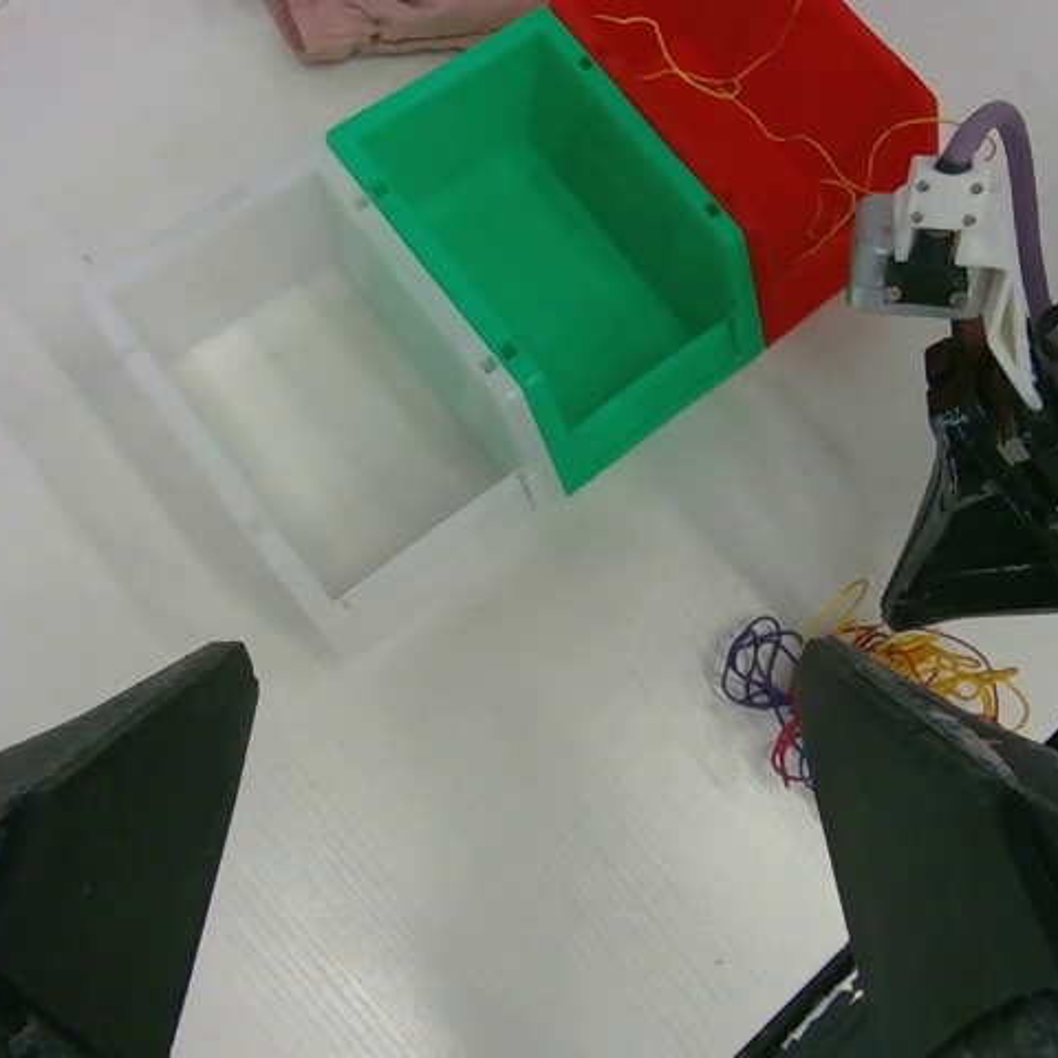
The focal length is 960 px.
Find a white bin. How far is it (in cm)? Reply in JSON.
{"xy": [336, 395], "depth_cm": 45.5}
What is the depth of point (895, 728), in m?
0.108
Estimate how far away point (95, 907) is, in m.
0.094
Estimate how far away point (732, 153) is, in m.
0.485
